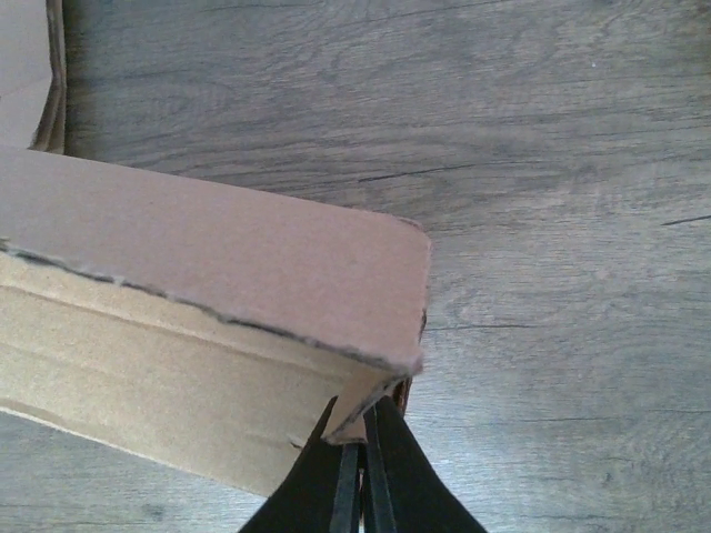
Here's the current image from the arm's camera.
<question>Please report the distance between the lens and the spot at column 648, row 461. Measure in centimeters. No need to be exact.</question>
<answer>Maybe 26cm.</answer>
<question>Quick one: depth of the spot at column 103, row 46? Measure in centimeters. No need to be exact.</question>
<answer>Somewhere near 33cm.</answer>
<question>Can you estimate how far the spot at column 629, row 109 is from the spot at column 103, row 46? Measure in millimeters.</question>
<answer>It comes to 375mm.</answer>
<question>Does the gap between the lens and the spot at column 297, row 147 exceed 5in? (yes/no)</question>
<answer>Yes.</answer>
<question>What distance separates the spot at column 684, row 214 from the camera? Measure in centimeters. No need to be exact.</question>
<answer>I'd estimate 26cm.</answer>
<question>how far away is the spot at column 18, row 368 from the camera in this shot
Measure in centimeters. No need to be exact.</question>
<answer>About 12cm.</answer>
